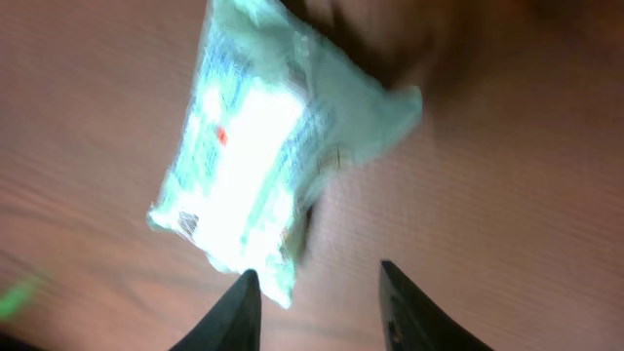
What distance separates point [581, 327] from the camera in cm?
16.2
What's the distance to point [284, 35] from the camera position in cm?
9.9
How far does point [401, 94] lie from the point of view of this shot in cm?
12.2
From where this photo was taken, how far away is point [353, 194] in cm?
14.8
Point [503, 222] is how far from the camera in cm?
14.1
If I'm looking through this camera, how far away is point [386, 228] in cm?
15.4
Can you estimate how far point [581, 327] is from point [353, 194] in cm?
14.0
How far from the camera would you say point [64, 32] is in cm?
13.4
